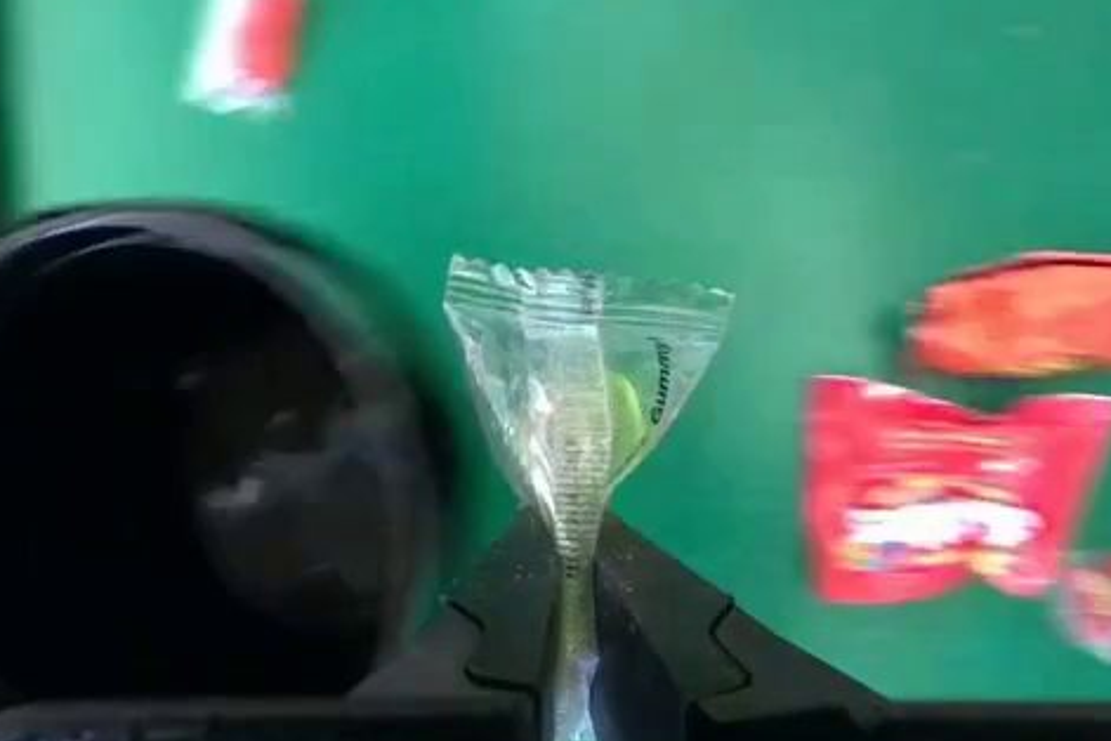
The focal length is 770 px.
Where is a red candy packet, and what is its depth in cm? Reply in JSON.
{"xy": [944, 484], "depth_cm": 23.2}
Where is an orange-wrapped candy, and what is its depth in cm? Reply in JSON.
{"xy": [1053, 312], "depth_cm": 22.4}
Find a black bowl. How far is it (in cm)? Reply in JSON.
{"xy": [163, 496], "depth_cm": 28.1}
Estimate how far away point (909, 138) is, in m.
0.24
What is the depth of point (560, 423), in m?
0.11
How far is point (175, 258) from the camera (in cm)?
19.3
